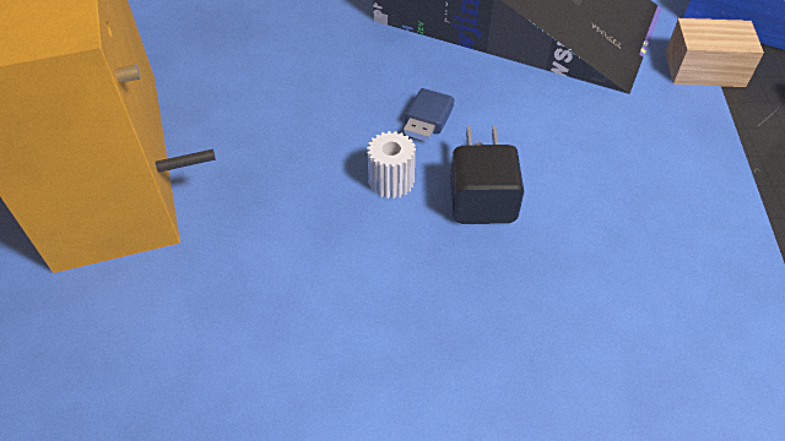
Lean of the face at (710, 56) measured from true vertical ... 2 deg
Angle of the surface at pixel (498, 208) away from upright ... 0 deg
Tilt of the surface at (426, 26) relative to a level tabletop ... 90 deg
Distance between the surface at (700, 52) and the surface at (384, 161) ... 188 millimeters
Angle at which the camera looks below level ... 52 deg
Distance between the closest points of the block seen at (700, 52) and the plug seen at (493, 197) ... 121 millimeters
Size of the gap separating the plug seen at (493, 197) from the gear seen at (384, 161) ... 18 millimeters
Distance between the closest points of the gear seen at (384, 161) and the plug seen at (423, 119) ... 18 millimeters
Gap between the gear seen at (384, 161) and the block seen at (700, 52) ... 163 millimeters
